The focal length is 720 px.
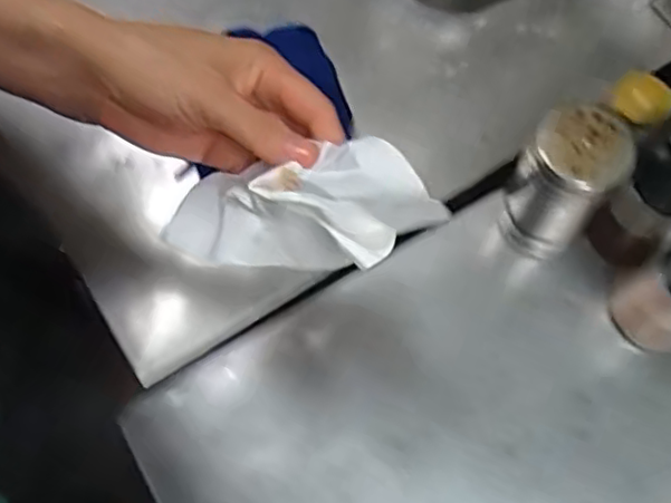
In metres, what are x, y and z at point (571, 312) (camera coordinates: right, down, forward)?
(0.170, 0.044, 0.522)

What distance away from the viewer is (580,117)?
45.4 centimetres

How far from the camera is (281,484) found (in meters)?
0.471

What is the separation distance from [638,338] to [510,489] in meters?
0.134

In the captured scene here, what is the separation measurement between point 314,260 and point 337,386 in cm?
15.8

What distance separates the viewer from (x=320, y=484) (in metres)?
0.471

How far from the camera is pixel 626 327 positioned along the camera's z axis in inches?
19.54

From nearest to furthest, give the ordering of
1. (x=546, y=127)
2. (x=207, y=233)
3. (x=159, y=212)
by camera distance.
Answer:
(x=207, y=233)
(x=546, y=127)
(x=159, y=212)

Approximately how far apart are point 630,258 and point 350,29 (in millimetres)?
276

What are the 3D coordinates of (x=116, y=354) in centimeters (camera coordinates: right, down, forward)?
(-14.4, 6.8, 47.7)

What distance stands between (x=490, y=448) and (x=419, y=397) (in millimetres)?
57

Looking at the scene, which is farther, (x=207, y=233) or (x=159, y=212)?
(x=159, y=212)

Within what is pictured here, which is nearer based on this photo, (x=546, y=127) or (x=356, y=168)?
(x=356, y=168)

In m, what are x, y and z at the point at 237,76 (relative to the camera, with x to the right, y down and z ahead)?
(-0.045, -0.079, 0.329)

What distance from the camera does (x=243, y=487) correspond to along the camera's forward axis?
46.9 cm

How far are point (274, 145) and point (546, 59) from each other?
315 millimetres

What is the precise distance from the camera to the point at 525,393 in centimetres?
49.6

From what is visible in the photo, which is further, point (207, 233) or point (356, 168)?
point (207, 233)

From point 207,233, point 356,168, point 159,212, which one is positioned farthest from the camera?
point 159,212

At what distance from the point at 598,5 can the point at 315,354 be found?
1.191 ft

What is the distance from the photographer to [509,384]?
498 mm

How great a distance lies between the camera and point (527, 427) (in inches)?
19.09

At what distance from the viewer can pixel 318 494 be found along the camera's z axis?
46.9 cm
